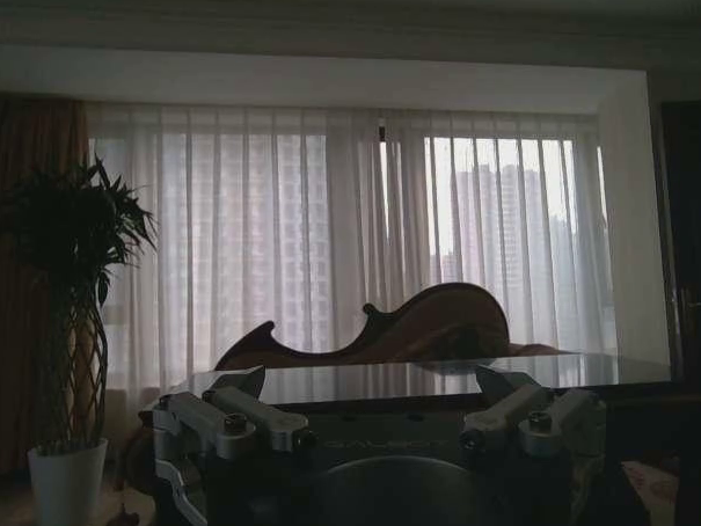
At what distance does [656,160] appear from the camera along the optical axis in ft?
8.18

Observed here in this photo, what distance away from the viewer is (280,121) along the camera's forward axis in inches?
124.15

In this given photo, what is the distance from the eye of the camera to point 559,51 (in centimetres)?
249.4

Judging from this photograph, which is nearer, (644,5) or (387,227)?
(644,5)

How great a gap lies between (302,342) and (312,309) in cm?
22.5

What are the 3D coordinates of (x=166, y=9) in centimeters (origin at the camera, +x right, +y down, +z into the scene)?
(-89.1, -122.4, 220.0)

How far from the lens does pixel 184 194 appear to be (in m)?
3.03

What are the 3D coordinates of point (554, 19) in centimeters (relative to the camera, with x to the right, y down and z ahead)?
(110.0, -131.8, 247.1)

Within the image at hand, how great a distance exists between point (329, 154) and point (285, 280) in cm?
93.1

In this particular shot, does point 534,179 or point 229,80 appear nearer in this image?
point 229,80

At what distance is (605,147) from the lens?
2.90 metres

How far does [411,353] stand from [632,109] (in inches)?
76.75

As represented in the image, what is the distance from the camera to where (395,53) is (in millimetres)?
2365

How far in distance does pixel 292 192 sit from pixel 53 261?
148.9 centimetres

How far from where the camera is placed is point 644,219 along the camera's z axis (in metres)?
2.59

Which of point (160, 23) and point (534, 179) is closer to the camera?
point (160, 23)

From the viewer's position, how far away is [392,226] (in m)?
3.23
